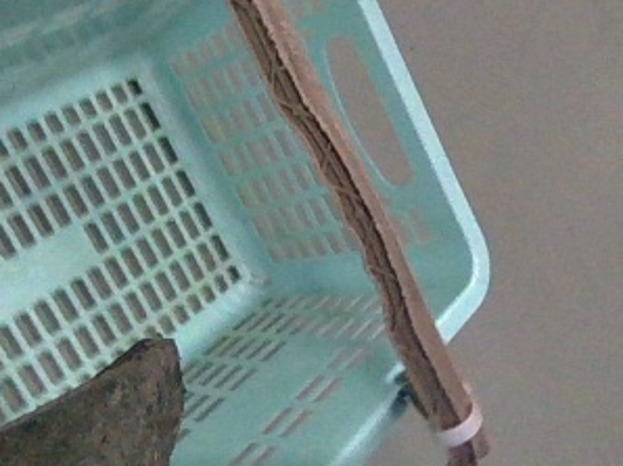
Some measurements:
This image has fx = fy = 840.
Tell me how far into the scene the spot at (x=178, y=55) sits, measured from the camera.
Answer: approx. 62.3 cm
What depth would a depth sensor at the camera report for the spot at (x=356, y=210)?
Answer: approx. 34.5 cm
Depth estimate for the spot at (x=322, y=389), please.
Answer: approx. 51.8 cm
